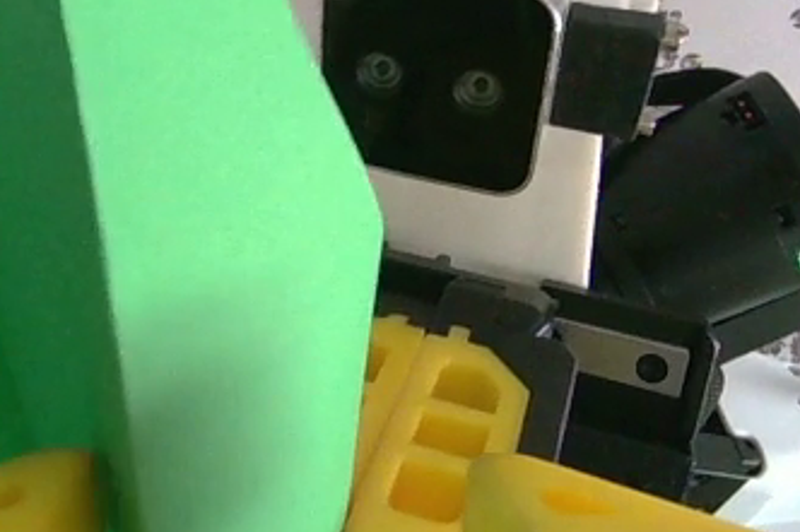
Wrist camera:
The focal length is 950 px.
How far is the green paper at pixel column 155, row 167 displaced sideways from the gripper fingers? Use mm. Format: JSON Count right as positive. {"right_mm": -11}
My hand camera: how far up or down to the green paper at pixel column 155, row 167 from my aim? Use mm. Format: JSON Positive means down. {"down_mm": -36}
